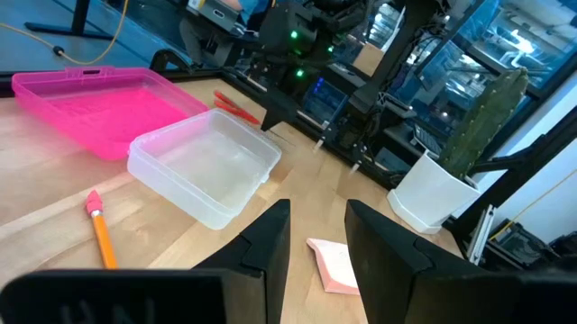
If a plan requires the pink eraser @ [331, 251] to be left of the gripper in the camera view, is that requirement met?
no
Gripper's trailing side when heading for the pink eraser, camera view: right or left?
left
